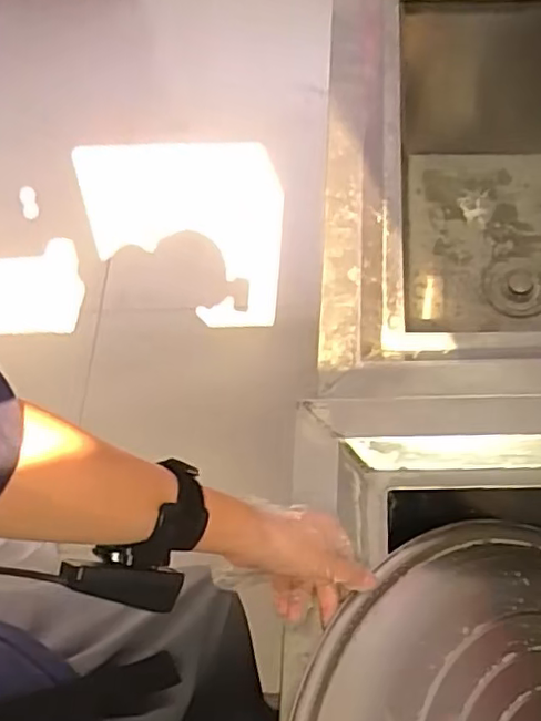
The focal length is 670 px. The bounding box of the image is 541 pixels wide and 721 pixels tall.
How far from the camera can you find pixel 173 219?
1862mm

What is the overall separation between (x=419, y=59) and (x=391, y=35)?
5.69 inches

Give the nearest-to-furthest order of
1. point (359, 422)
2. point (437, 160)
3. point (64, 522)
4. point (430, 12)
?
point (64, 522), point (359, 422), point (430, 12), point (437, 160)

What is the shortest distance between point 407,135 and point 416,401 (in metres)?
0.669

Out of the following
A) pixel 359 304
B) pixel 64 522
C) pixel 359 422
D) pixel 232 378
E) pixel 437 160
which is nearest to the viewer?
pixel 64 522

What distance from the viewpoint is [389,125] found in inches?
32.35

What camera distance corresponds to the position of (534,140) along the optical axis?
3.621ft

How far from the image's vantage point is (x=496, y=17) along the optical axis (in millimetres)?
978

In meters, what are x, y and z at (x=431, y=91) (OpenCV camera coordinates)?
(0.257, -0.405, 1.084)

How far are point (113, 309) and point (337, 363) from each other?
1.164 meters

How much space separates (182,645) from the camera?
25.33 inches

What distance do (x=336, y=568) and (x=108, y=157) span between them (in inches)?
65.62

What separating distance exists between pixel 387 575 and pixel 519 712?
165 millimetres

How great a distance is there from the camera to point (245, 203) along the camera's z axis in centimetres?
186.0

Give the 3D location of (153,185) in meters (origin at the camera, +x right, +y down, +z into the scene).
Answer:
(-0.271, -0.425, 1.904)

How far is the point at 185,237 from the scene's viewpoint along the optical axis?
72.29 inches

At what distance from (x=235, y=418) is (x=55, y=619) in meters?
1.040

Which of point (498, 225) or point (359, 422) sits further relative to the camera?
point (498, 225)

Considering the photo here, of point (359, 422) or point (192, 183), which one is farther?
point (192, 183)

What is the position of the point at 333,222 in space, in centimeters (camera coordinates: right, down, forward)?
(7.4, -14.3, 75.3)

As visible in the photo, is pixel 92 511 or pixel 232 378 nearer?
pixel 92 511

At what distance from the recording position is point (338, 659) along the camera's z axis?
486 millimetres

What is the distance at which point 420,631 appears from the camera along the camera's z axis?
51.3 centimetres
